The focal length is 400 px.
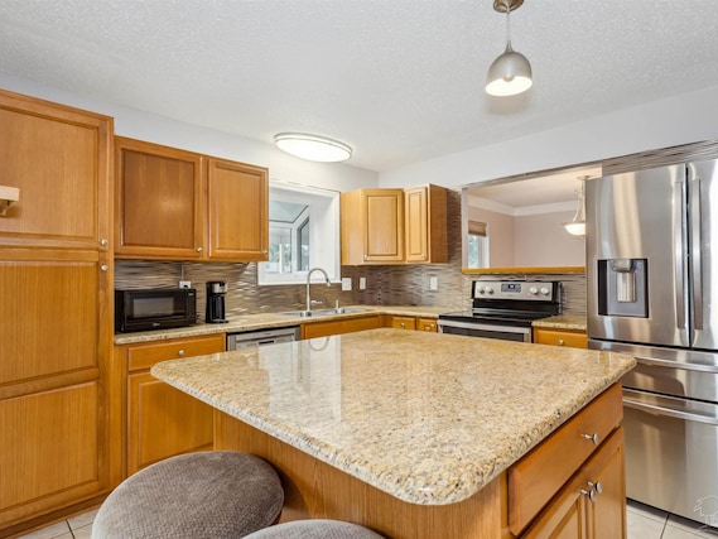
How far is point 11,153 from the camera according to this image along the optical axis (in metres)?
1.92

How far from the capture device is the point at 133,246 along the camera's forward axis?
8.16ft

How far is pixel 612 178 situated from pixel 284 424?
231cm

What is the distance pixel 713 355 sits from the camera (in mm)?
1958

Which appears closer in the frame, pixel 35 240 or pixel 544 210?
pixel 35 240

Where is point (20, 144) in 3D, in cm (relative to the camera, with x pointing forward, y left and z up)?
(195, 163, 60)

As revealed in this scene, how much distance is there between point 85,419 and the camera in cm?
211

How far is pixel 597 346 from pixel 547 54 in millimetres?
1657

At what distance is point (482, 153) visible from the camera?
373cm

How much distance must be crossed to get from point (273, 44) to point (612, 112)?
96.1 inches

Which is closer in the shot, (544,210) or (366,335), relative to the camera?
(366,335)

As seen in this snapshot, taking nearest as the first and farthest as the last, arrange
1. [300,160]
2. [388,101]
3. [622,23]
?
[622,23], [388,101], [300,160]

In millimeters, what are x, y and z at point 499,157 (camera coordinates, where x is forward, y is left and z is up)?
(3609, -1255, 1007)

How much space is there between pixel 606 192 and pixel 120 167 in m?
2.87

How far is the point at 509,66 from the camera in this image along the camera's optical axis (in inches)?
60.1

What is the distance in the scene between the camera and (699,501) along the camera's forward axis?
198 centimetres

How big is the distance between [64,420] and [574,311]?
343cm

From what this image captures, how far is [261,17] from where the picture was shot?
6.00 ft

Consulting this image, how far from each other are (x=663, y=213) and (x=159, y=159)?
9.75ft

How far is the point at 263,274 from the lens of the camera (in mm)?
3576

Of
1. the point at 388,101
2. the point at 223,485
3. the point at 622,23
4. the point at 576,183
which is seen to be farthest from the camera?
the point at 576,183

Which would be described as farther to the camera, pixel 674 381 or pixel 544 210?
pixel 544 210

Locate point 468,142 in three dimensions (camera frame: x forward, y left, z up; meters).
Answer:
(3.59, -0.98, 1.13)
